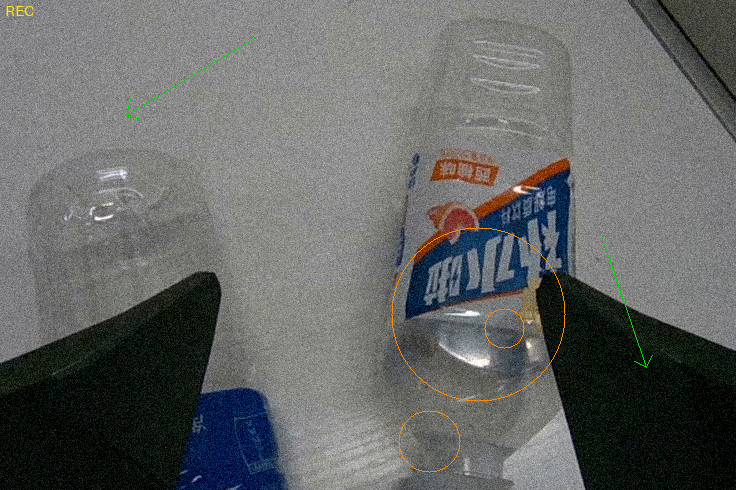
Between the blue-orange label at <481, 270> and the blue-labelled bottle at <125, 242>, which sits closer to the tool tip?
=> blue-orange label
